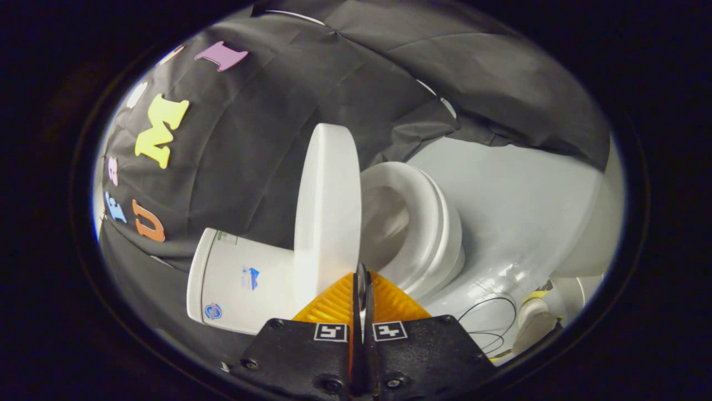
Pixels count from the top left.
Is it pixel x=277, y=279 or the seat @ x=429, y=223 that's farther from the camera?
It's pixel x=277, y=279.

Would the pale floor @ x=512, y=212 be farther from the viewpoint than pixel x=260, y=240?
nope

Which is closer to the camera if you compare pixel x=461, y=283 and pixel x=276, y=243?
Pixel x=461, y=283.

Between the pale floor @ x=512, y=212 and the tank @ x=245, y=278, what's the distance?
About 90.3 cm apart.

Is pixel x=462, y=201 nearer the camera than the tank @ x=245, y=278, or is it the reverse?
The tank @ x=245, y=278 sits closer.

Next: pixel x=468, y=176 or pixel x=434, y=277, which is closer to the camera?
Pixel x=434, y=277 sits closer.

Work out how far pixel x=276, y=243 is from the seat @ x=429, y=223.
roughly 116.4 cm

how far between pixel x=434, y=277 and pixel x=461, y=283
The distance is about 39.5 cm.

